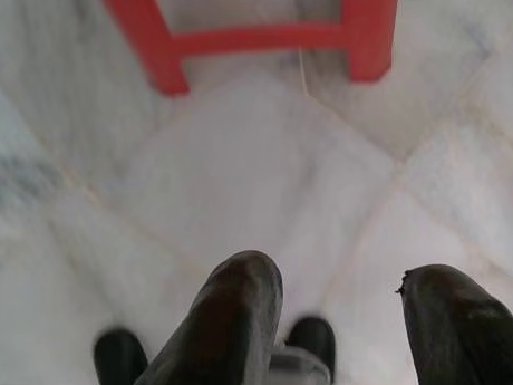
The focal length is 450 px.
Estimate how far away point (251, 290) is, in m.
0.078
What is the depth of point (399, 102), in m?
0.614
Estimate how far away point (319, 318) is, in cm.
61.8
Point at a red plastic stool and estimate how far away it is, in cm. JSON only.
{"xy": [364, 32], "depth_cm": 49.0}
